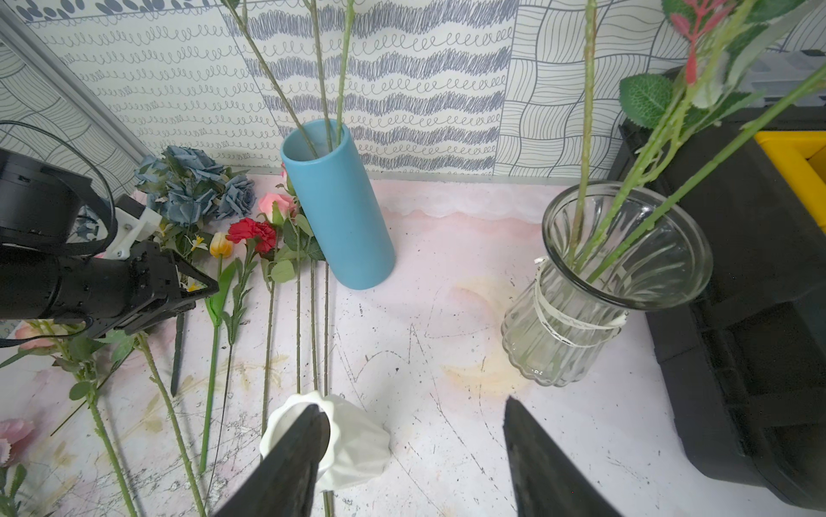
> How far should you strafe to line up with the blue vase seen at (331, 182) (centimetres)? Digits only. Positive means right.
-7.9
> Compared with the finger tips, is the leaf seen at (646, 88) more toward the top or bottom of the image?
top
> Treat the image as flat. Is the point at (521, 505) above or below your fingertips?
below
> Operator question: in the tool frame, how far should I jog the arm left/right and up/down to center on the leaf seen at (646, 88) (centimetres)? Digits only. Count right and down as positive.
[16.2, -9.3]
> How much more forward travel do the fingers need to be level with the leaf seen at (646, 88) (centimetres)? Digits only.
16.3
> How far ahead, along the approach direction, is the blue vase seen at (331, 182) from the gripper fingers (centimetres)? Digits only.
22.1
